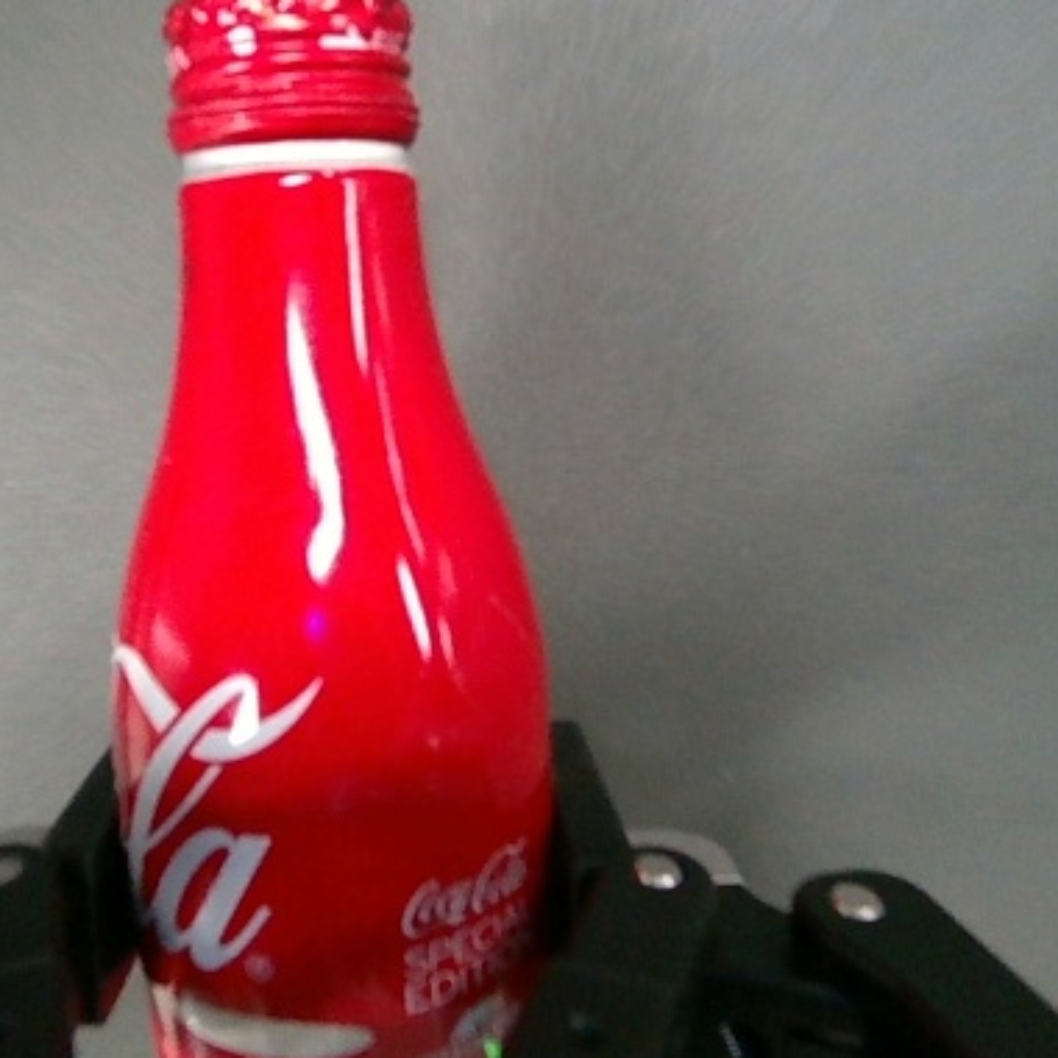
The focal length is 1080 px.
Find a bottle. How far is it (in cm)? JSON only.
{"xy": [329, 705], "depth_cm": 10.7}
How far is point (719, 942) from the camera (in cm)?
9.9
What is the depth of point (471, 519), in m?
0.116
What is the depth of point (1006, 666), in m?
0.179
